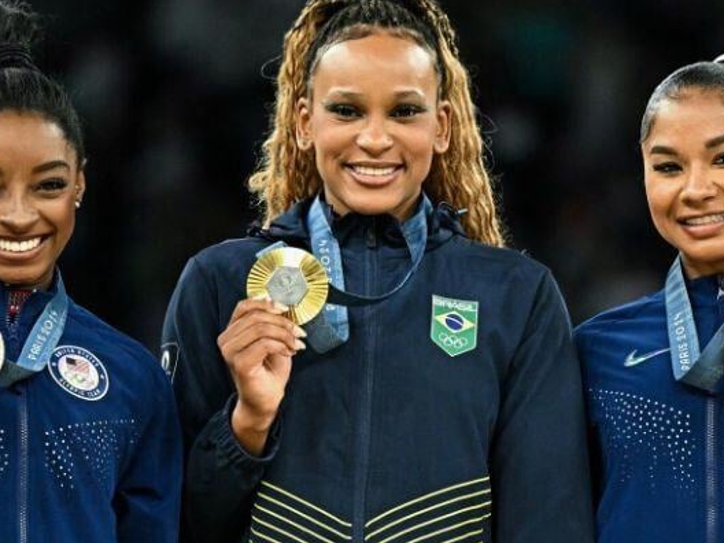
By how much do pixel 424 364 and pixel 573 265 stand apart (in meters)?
8.63

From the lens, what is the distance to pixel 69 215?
7909 mm

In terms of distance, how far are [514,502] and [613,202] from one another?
9.24m

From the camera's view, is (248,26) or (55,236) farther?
(248,26)

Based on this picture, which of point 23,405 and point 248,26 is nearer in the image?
point 23,405

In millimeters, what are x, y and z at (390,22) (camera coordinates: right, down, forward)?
(65, -577, 8290)

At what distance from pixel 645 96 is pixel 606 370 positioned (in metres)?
9.02

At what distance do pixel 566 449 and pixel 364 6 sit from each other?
1.26m

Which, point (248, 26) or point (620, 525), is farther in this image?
point (248, 26)

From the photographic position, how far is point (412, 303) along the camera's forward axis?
26.1 ft

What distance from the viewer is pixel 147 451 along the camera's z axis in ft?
25.9

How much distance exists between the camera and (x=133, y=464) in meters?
7.89

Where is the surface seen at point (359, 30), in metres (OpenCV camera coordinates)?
(0.00, -0.56, 8.24)

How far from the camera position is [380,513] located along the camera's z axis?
757 centimetres

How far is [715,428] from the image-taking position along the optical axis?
7.77 m

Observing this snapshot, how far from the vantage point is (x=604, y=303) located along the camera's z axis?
16.2m

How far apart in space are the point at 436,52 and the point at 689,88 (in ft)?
2.09

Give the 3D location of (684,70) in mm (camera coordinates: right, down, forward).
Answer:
(750, -467, 8304)

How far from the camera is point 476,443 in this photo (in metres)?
7.74

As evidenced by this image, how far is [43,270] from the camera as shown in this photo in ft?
25.8

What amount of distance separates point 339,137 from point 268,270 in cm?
56
